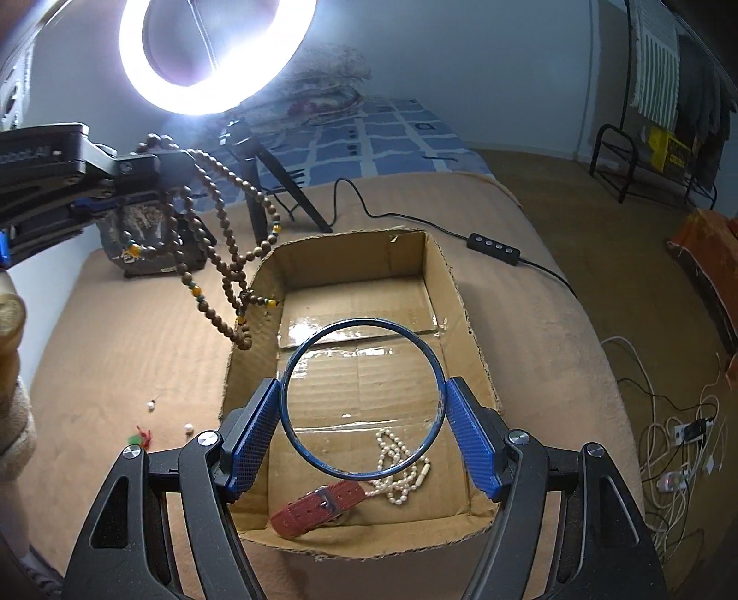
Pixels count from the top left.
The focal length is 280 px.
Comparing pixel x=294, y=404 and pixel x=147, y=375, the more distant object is pixel x=147, y=375.
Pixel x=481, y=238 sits 33.0 centimeters from the camera.
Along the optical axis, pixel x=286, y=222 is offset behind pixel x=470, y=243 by 9.4 centimeters.
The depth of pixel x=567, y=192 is 105.3 centimeters.
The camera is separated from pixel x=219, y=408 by 23.7 centimeters.
